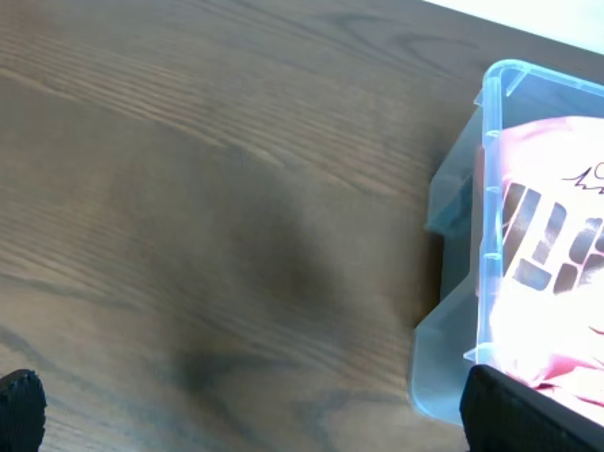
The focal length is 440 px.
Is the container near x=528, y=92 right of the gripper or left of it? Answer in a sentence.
To line up with the container near x=528, y=92, the gripper must shift right.
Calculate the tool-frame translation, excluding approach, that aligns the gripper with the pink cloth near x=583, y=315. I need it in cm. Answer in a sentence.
Aligning the claw with the pink cloth near x=583, y=315 in the tool frame takes 18.5 cm right and 7.2 cm down.
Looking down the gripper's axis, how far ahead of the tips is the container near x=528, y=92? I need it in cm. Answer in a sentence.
Counting only the direction the gripper points, the container near x=528, y=92 is ahead of the jaw tips by 32.0 cm.
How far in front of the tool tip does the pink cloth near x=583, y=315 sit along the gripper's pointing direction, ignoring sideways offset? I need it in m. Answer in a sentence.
For the fingertips to be even with the pink cloth near x=583, y=315, the arm must advance 0.123 m.
